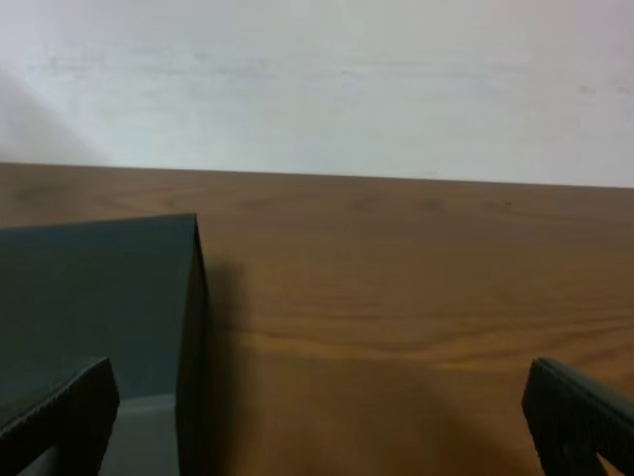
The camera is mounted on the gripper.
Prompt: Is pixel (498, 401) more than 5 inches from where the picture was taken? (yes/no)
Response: yes

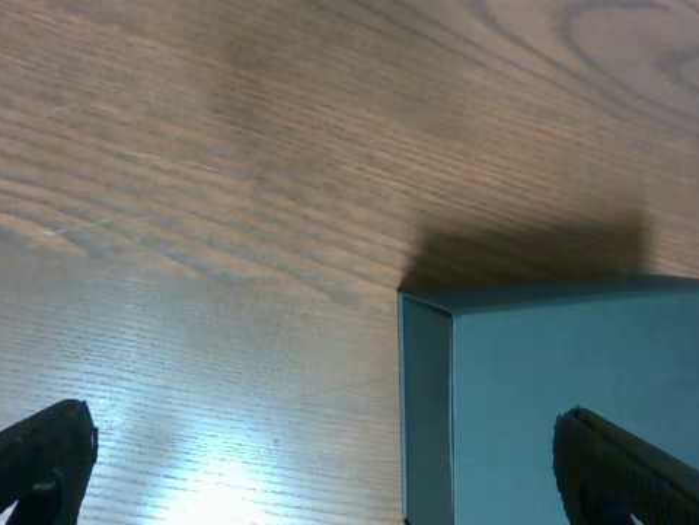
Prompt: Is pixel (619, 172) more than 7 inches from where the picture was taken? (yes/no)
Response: yes

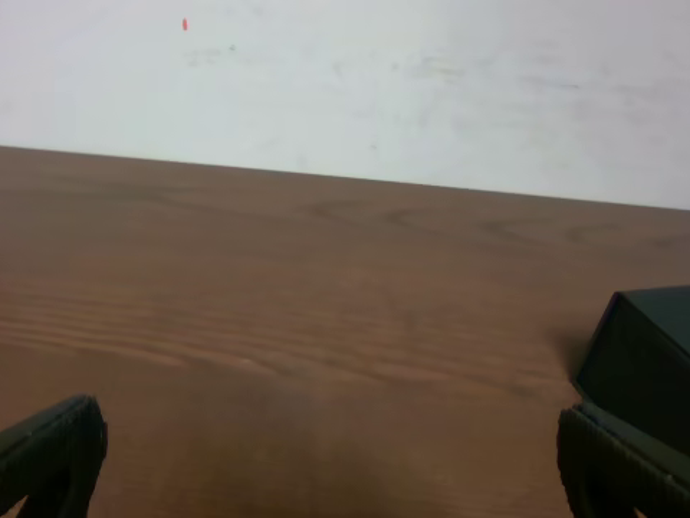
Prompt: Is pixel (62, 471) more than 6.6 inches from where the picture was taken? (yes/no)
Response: no

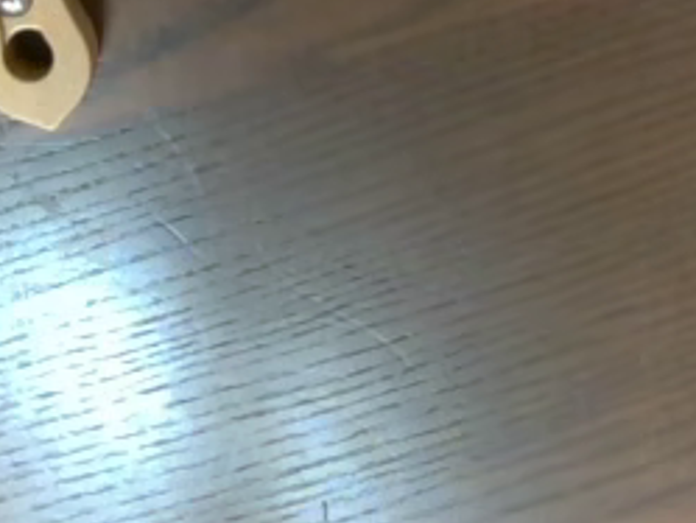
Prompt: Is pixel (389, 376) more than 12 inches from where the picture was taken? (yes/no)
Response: no

